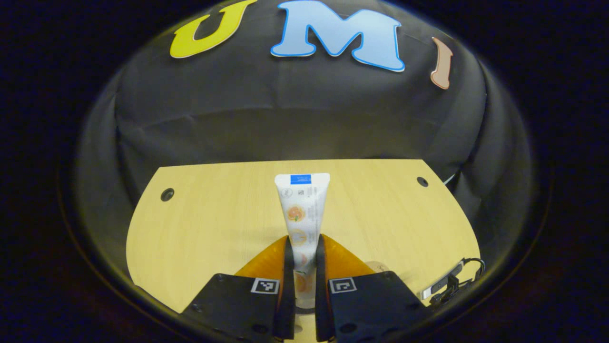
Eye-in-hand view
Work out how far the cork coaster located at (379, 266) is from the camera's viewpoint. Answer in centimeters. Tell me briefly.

25 centimetres or so.

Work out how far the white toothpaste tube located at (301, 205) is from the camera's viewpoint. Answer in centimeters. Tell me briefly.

9 centimetres or so.

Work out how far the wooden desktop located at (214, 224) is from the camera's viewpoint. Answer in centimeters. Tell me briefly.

32 centimetres or so.

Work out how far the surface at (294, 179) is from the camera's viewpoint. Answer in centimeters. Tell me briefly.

9 centimetres or so.

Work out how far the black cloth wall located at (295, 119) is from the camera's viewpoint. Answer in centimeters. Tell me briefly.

46 centimetres or so.

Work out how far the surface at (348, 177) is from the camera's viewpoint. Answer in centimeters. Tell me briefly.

50 centimetres or so.

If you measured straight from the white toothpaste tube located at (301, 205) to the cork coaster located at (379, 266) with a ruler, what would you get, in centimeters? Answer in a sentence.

It's about 32 centimetres.

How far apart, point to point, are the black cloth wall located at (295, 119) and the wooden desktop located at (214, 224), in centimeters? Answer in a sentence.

I get 43 centimetres.

